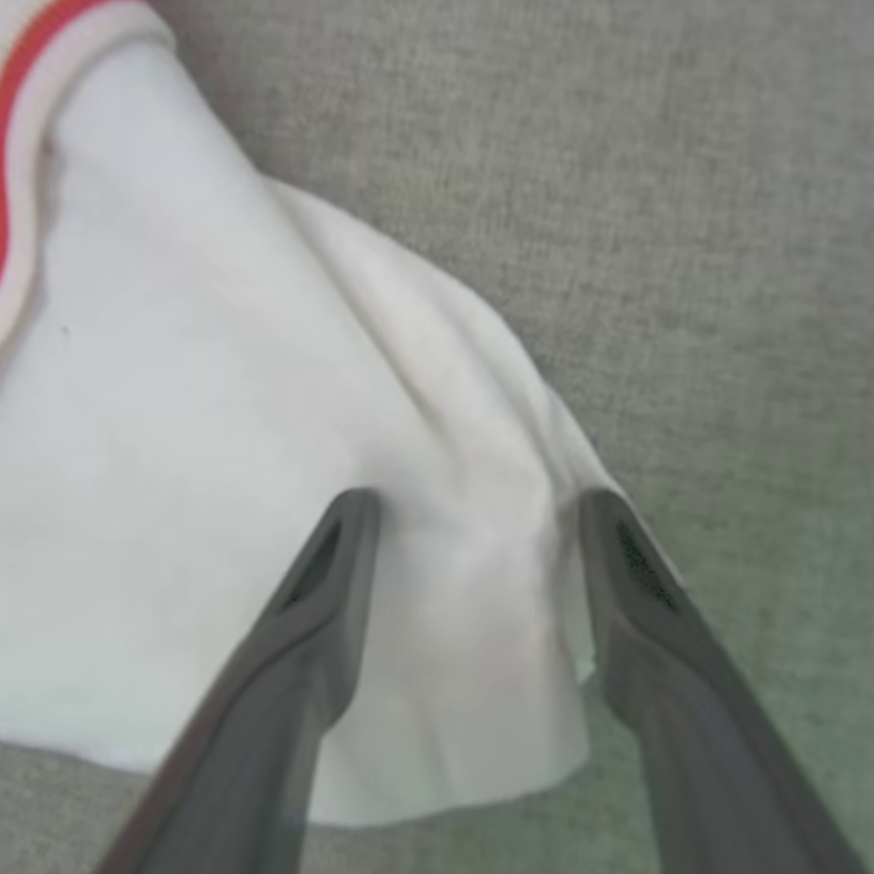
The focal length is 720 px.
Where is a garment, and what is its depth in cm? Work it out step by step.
Pixel: (171, 357)
Edge pixels: (6, 739), (172, 55)
Size in the image = √((172 − 6)² + (739 − 55)²) = 704 px
Real size ≈ 10.9 cm
Depth = focal length × real size / size in the image = 720 × 10.9 / 704 = 11.1 cm
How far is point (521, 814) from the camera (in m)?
0.105
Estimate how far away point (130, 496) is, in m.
0.110
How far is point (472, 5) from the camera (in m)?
0.105
